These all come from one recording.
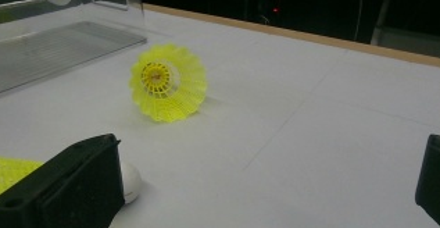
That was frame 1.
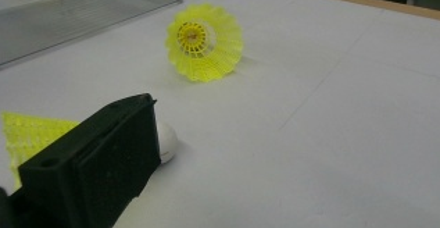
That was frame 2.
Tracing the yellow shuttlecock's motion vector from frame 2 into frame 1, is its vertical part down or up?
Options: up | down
down
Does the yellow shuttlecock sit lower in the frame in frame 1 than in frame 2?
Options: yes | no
yes
